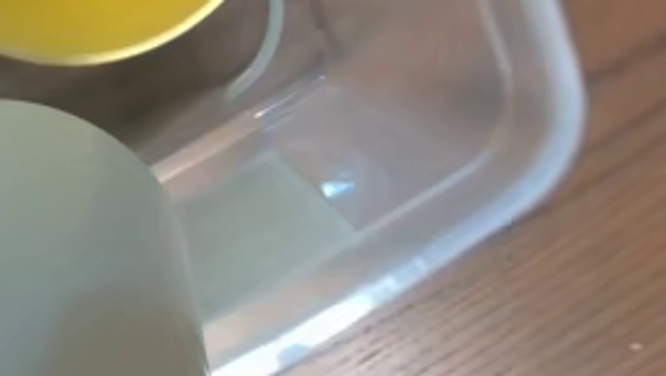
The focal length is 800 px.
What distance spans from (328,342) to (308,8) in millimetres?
108

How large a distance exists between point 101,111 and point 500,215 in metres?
0.12

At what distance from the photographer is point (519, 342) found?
293 millimetres

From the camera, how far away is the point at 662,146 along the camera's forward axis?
0.954ft

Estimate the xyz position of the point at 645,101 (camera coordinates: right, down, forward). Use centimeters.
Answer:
(10.1, -2.8, 28.3)

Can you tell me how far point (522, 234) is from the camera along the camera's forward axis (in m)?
0.28

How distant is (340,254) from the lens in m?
0.16

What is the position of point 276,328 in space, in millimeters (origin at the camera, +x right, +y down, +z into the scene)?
(-11, 26, 147)

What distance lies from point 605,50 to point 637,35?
0.01 metres

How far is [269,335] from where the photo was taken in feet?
0.48

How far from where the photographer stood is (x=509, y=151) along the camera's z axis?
16.2cm

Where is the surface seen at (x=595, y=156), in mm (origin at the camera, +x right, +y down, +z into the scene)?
(85, -10, 282)

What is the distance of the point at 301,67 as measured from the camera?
236mm

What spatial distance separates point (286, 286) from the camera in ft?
0.50

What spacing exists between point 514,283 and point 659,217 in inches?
2.27

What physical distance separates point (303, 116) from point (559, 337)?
0.424 feet

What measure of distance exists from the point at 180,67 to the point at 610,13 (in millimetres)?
139

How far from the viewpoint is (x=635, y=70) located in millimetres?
278
